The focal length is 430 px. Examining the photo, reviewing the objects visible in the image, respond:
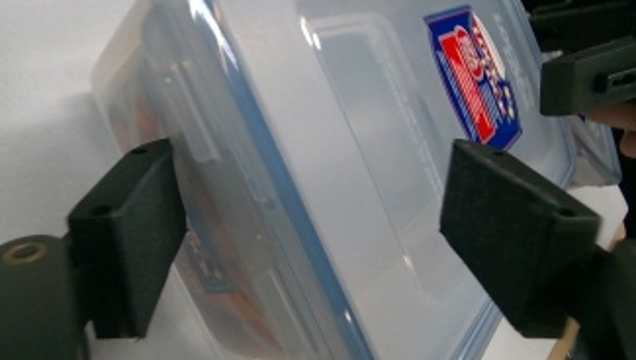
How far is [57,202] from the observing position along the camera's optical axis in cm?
11.6

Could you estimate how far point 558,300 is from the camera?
82 millimetres

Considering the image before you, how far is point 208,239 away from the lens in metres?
0.10

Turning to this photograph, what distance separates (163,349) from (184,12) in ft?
0.31

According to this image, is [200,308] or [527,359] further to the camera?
[527,359]

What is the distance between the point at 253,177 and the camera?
8.5cm

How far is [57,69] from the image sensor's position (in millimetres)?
129

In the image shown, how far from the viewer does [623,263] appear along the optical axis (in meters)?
0.07

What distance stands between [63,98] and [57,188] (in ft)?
0.10

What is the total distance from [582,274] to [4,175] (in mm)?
136

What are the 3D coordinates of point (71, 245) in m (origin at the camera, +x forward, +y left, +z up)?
(0.069, 0.042, -0.011)

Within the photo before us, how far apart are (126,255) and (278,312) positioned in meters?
0.04

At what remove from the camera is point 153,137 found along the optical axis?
0.332 feet

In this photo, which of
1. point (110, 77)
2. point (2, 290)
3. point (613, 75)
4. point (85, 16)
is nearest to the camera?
point (2, 290)

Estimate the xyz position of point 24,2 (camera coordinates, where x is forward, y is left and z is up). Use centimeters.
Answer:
(12.9, 9.4, 5.7)

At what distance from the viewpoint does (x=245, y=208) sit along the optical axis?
8.9cm

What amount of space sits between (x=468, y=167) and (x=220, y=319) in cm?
8.3

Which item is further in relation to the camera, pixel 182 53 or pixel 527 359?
pixel 527 359

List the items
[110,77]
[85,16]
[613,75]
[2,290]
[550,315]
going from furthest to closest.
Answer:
1. [613,75]
2. [85,16]
3. [110,77]
4. [550,315]
5. [2,290]

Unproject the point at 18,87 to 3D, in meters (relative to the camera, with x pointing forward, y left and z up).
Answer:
(0.119, 0.089, 0.028)

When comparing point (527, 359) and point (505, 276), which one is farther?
point (527, 359)

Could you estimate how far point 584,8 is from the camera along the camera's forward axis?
0.781ft
